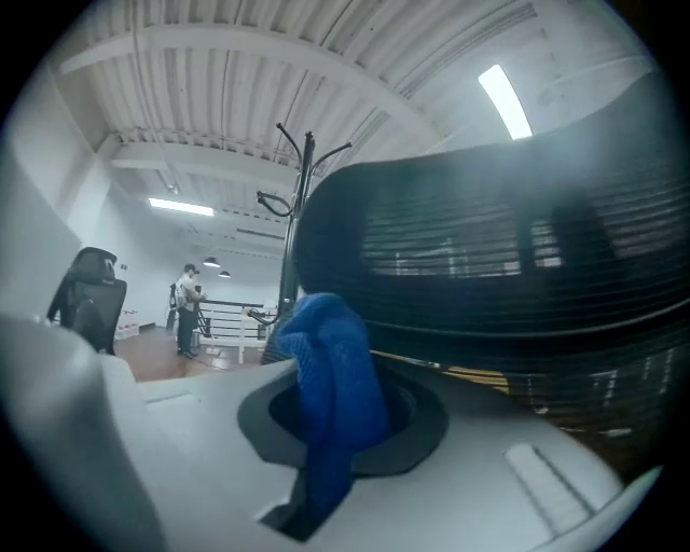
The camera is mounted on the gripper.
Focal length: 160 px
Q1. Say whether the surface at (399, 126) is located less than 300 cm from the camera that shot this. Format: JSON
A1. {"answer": true}

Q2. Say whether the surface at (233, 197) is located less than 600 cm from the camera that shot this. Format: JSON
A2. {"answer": true}

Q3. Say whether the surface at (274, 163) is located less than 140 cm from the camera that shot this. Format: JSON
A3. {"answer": false}

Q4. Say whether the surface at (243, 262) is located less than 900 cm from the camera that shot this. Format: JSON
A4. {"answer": true}

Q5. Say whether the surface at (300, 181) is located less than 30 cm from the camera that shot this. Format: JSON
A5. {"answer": false}

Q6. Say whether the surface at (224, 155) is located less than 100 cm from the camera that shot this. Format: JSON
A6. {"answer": false}

